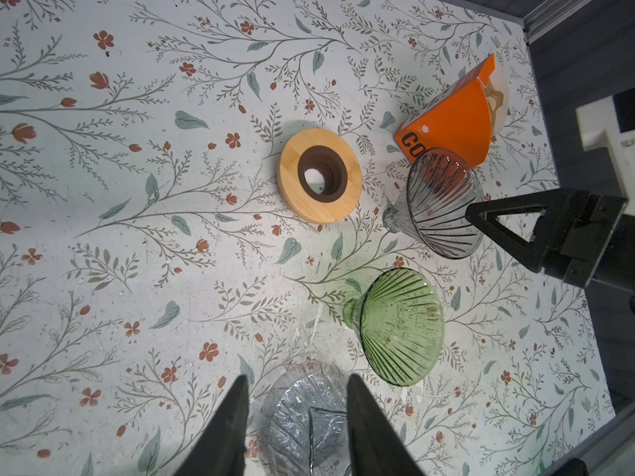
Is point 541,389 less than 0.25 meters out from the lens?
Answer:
No
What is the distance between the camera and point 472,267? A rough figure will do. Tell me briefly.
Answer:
Its depth is about 0.41 meters.
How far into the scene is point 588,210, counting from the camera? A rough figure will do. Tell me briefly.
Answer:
The camera is 0.22 meters from point 588,210.
